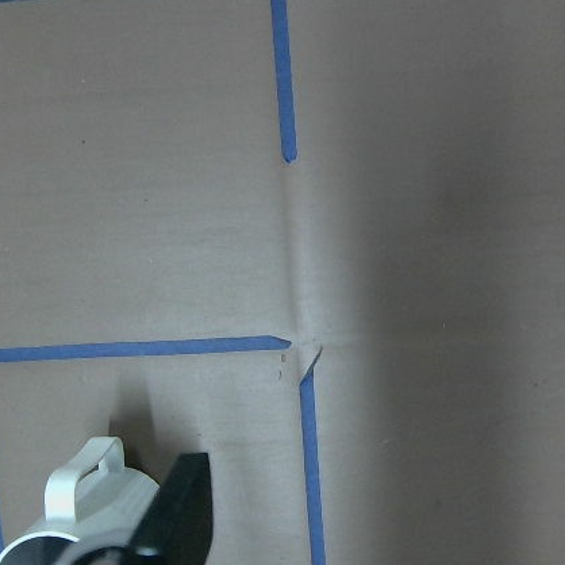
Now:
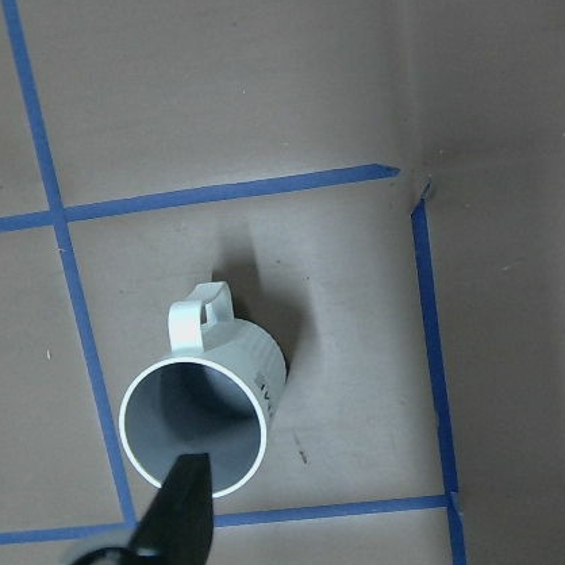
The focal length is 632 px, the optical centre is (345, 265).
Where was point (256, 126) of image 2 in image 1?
[159, 293]
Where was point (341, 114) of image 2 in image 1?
[239, 289]
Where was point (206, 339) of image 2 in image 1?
[82, 506]
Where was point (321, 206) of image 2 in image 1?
[215, 370]
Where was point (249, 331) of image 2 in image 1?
[135, 487]
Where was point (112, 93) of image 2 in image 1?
[28, 252]
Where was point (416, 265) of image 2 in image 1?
[302, 432]
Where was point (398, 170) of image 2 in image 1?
[289, 343]
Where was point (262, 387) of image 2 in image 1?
hidden
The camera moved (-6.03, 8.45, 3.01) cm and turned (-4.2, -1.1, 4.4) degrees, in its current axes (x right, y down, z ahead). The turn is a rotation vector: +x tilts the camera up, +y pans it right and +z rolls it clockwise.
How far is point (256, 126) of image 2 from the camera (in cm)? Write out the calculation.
Same point in image 1: (159, 293)
Lens distortion: small
With the camera's turn undone = (159, 293) rotated by (4.2, 1.1, -4.4) degrees = (173, 260)
Disparity in y = 260 − 126 = 134 px
Pixels from centre = 260 − 265 = -5 px
Depth = (focal length × move down − pixels from centre × move ahead) ÷ disparity = (632 × 8.45 − (-5) × 3.01) ÷ 134 = (5340.4 − (-15.05)) ÷ 134 = 5355.45 ÷ 134 = 40.0 cm
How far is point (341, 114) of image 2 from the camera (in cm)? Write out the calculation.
Same point in image 1: (239, 289)
Lens distortion: small
With the camera's turn undone = (239, 289) rotated by (4.2, 1.1, -4.4) degrees = (252, 250)
Disparity in y = 250 − 114 = 136 px
Pixels from centre = 250 − 265 = -15 px
Depth = (focal length × move down − pixels from centre × move ahead) ÷ disparity = (632 × 8.45 − (-15) × 3.01) ÷ 136 = (5340.4 − (-45.15)) ÷ 136 = 5385.55 ÷ 136 = 39.6 cm
